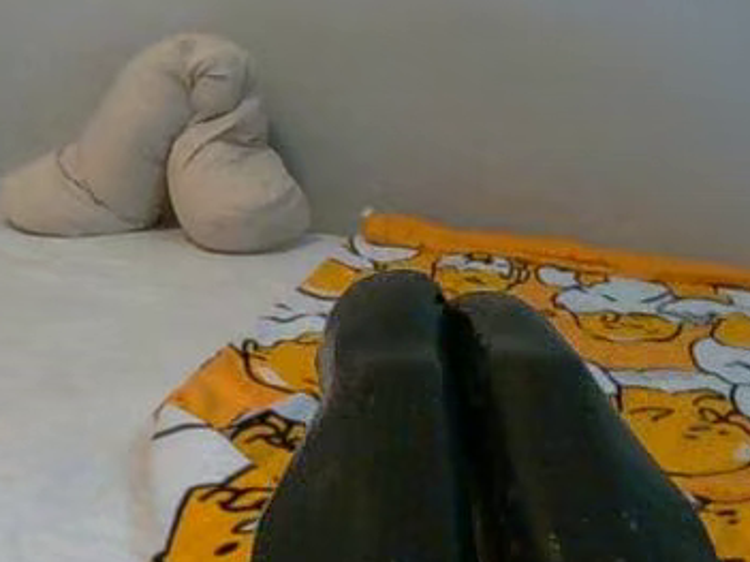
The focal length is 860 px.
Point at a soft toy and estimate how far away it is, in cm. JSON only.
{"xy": [176, 135], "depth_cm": 122.8}
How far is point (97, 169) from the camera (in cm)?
123.5
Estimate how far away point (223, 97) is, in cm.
120.6
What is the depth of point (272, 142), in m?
1.336
